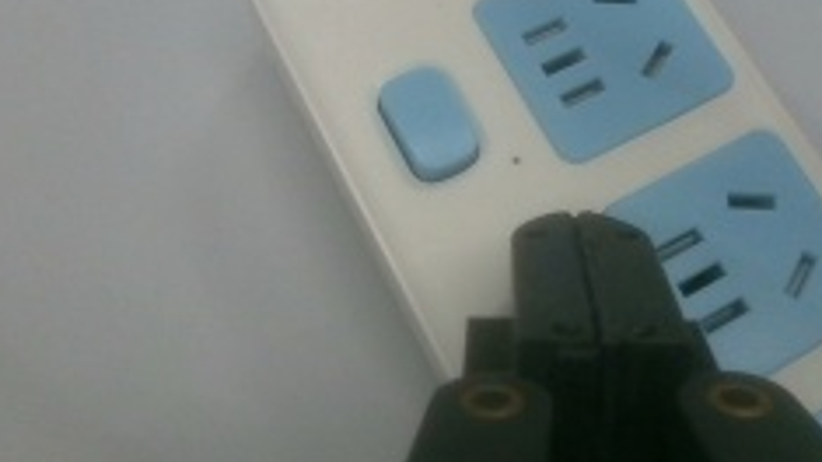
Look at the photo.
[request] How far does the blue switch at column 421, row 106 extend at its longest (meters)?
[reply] about 0.018 m
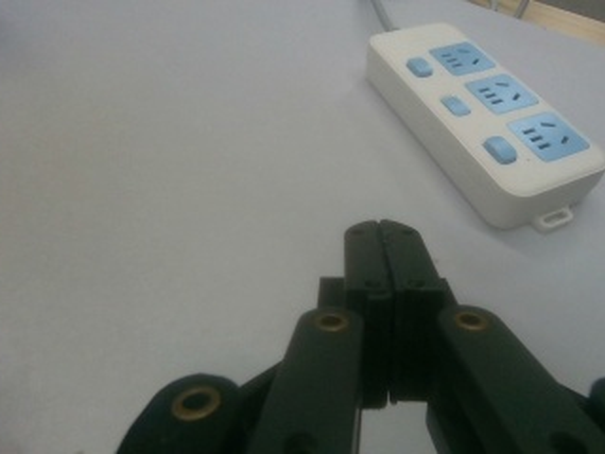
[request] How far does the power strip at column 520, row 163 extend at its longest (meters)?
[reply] about 0.167 m
